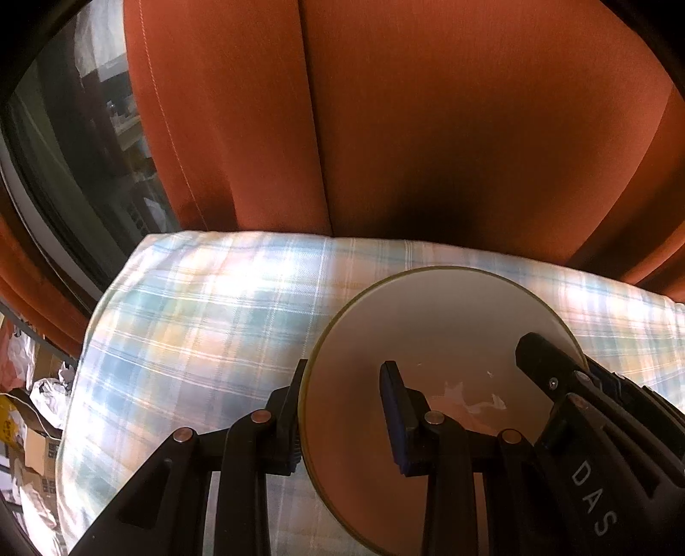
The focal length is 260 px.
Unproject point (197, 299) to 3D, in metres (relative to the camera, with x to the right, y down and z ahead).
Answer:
(-0.131, 0.001, 0.209)

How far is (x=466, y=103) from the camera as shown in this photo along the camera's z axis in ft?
0.41

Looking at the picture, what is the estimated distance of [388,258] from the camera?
22.9cm

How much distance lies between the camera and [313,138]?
0.16 meters

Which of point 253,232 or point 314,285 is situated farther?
point 253,232

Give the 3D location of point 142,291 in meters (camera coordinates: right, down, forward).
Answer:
(-0.207, -0.007, 0.212)

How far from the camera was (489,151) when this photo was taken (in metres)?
0.16

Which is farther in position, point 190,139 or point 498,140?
point 190,139

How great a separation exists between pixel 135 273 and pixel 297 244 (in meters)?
0.19

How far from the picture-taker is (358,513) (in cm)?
6.6

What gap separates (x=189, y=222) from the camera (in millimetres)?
274

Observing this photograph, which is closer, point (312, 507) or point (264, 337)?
point (312, 507)

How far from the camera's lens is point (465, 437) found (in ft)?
0.20

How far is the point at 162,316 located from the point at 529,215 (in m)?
0.36

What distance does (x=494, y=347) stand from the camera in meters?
0.12

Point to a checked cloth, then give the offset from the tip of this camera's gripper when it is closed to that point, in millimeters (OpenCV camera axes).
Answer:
(206,308), offset (-119, -26, 74)

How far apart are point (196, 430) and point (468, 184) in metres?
0.29

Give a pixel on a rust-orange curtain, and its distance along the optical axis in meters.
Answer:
[428,128], 0.150 meters

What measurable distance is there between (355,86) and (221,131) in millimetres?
109
